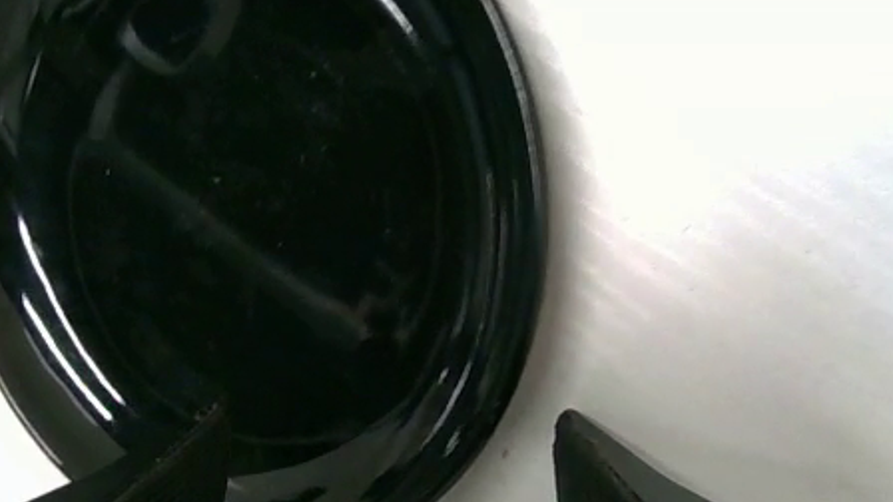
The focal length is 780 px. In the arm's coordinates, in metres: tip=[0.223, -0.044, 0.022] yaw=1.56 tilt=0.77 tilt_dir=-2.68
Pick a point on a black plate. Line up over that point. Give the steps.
Black plate: pixel (244, 192)
Where the gripper would land: (399, 423)
Gap right in the picture: about -0.038 m
Gap up in the picture: about 0.044 m
Picture right, in the arm's axes = (cos(yaw), sin(yaw)) = (cos(1.56), sin(1.56)) = (0.011, 1.000)
Picture up, in the arm's axes = (-sin(yaw), cos(yaw)) = (-1.000, 0.011)
Move = gap right * picture right + gap up * picture up = -0.038 * (0.011, 1.000) + 0.044 * (-1.000, 0.011) = (-0.044, -0.038) m
Goal = tip + move = (0.223, -0.044) + (-0.044, -0.038) = (0.179, -0.082) m
Length of the move = sqrt((-0.044)^2 + (-0.038)^2) = 0.058 m
Lined up before the move (within 0.02 m)? 0.058 >= 0.02, so no
